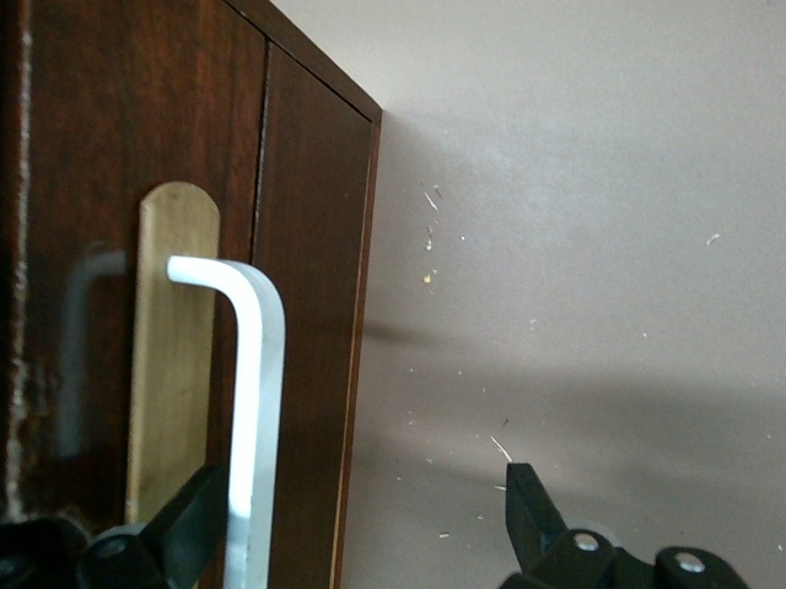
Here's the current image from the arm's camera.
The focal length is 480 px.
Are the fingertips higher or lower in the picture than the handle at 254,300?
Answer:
Lower
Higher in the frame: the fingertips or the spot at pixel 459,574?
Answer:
The fingertips
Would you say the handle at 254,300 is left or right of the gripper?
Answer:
Left
